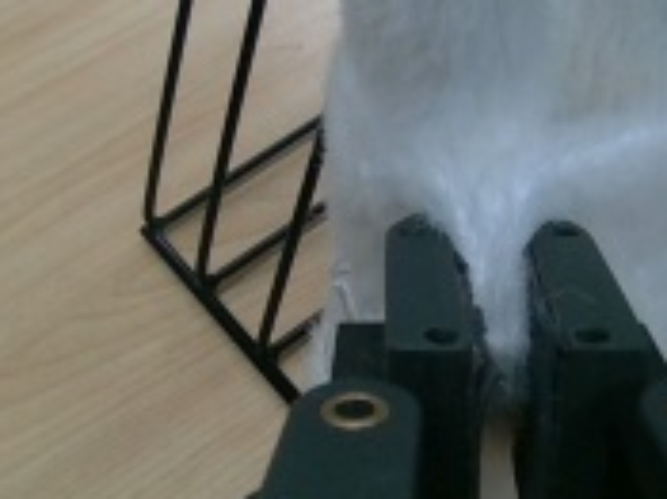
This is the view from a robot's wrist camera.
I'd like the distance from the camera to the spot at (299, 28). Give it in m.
0.321 m.

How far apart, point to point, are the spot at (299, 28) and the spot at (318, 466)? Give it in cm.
27.7 cm.

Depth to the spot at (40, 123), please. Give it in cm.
30.5 cm.

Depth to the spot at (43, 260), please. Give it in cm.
26.8 cm.

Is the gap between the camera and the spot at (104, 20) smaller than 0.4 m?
Yes.

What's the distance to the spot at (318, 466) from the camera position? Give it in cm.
6.3 cm.

